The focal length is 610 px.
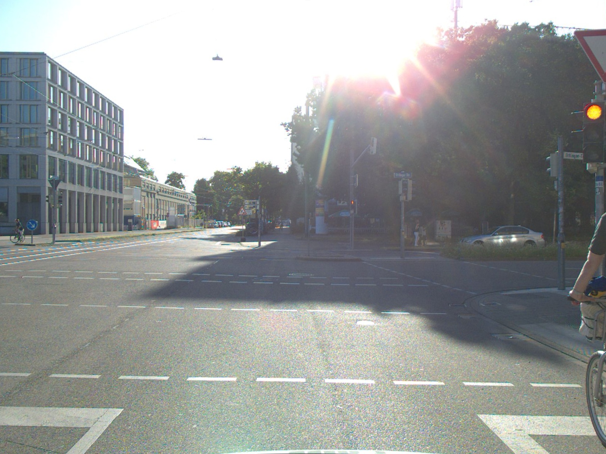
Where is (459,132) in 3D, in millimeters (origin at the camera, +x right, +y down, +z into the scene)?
(10534, -6052, 41200)

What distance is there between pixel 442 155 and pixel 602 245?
3864cm

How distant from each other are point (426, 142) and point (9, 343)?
37.8 m

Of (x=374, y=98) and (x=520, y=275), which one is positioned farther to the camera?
(x=374, y=98)

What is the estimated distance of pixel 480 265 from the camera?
22252 millimetres

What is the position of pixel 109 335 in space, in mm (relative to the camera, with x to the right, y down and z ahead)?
(-2679, 1429, 8471)

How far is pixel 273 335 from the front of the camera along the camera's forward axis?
8.55 m

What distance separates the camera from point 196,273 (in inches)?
725

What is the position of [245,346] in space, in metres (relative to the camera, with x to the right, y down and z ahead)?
(-0.74, 1.46, 7.88)

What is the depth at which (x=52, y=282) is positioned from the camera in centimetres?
1517

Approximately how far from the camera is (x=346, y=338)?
8701 millimetres

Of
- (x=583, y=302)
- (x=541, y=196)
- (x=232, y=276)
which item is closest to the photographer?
(x=583, y=302)

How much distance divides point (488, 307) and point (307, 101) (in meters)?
41.2

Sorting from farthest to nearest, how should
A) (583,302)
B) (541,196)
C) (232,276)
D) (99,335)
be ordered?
(541,196)
(232,276)
(99,335)
(583,302)

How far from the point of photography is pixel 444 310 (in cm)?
1164

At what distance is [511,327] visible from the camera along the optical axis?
986 centimetres

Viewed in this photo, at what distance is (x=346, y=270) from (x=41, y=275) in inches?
365

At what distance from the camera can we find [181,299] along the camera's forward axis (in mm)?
12541

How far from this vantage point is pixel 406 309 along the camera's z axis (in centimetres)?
1182

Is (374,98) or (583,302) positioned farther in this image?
(374,98)

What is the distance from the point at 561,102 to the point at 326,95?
62.5ft

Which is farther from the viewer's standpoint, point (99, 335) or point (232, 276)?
point (232, 276)

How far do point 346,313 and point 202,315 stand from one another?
2.56 metres
